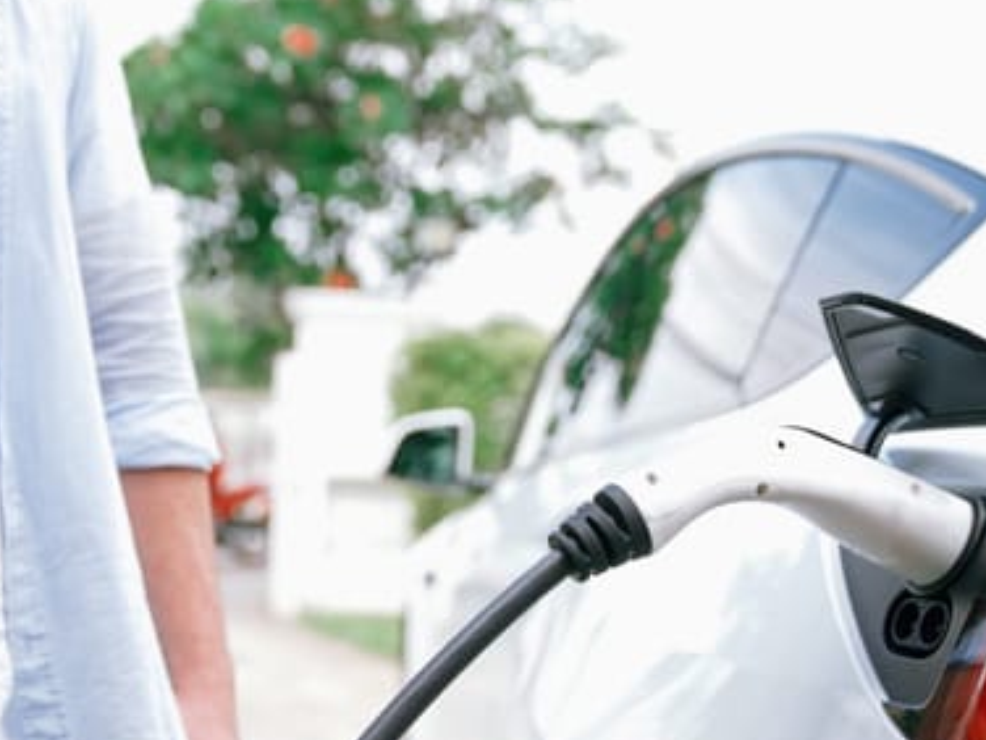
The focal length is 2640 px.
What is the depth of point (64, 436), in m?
1.936
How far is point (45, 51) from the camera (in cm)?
195.0
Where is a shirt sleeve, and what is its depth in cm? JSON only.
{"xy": [132, 279], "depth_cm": 198.0}
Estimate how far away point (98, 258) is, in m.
1.976
